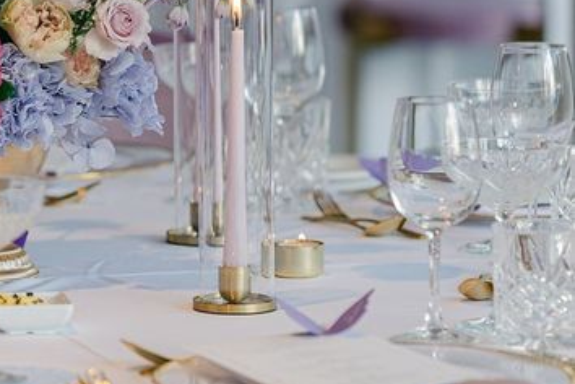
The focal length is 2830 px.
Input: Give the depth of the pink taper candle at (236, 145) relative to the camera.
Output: 2.25m
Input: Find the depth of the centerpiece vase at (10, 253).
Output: 2.40m
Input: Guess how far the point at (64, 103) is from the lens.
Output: 2.36m
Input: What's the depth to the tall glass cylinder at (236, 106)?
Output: 2.25m
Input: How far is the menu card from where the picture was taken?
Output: 2.00m
